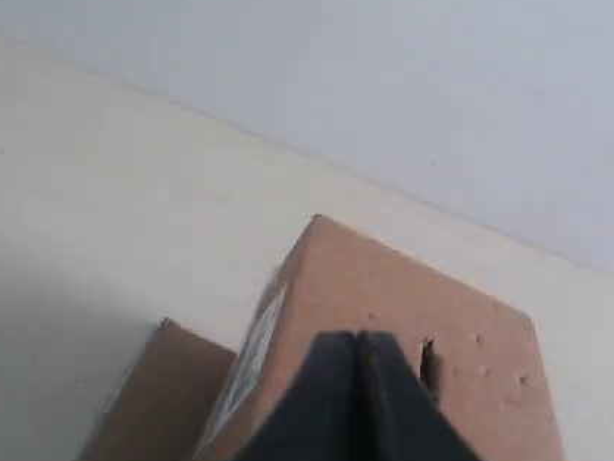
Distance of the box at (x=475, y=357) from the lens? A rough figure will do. 34 centimeters
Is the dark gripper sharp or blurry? The dark gripper looks blurry.
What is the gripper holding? The gripper doesn't appear to be holding anything.
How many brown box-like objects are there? There are two brown box-like objects.
